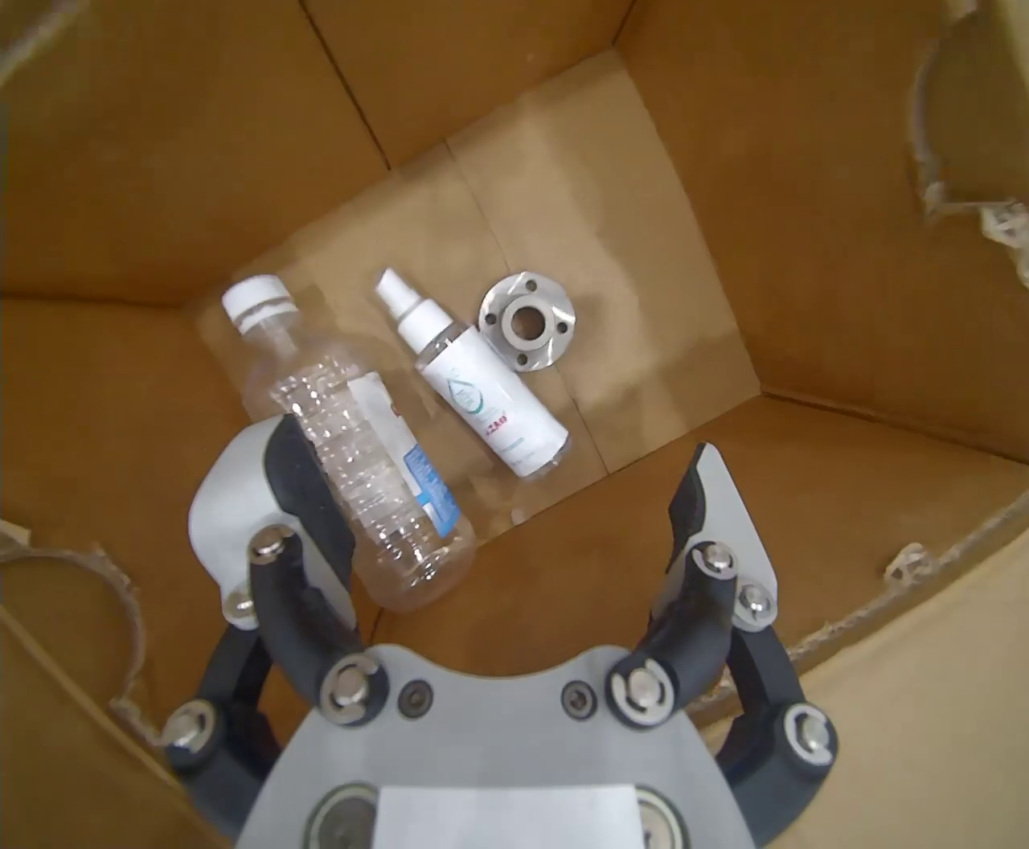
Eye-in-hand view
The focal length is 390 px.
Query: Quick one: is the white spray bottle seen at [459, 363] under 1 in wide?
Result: no
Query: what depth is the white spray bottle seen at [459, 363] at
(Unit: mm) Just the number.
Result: 200
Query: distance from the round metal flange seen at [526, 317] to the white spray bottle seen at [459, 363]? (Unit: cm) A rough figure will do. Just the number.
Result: 5
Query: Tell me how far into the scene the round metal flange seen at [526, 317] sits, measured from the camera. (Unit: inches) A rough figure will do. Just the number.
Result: 9
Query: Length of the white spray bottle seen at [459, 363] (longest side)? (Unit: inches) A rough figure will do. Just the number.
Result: 5
